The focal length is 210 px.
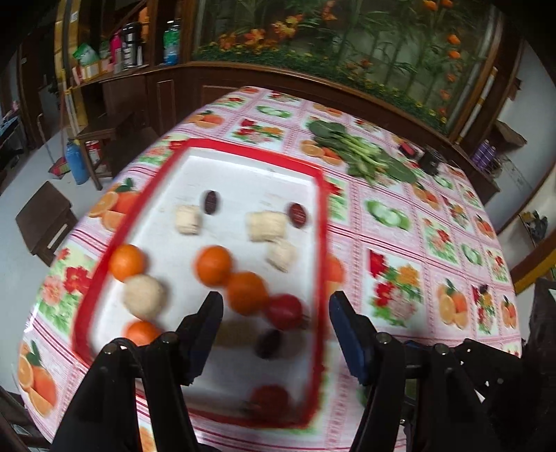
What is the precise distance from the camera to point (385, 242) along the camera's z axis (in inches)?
10.28

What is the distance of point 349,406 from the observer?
0.141 meters

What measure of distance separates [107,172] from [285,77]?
4.294 ft

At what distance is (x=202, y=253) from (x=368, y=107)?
4.149 ft

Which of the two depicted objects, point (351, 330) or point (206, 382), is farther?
point (206, 382)

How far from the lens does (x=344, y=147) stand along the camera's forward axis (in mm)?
368

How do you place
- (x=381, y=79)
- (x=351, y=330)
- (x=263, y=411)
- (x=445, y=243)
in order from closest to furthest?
1. (x=351, y=330)
2. (x=263, y=411)
3. (x=445, y=243)
4. (x=381, y=79)

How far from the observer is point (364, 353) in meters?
0.069

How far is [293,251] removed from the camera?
0.647ft

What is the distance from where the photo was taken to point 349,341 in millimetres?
83

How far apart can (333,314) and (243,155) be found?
9.63 inches

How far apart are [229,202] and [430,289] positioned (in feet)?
0.952

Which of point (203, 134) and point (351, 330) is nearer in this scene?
point (351, 330)

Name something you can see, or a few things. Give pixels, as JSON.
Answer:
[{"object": "wooden stool", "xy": [45, 219]}]

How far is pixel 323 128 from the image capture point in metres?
0.394

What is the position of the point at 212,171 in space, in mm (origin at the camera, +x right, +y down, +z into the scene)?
(-86, -92, 271)

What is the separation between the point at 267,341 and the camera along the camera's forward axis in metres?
0.153

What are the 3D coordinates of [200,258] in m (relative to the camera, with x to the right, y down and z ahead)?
(-0.060, 0.015, 0.164)
